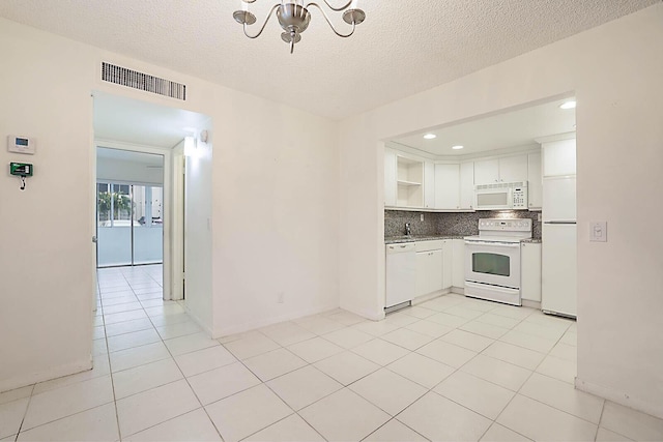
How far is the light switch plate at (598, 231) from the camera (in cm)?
202.1
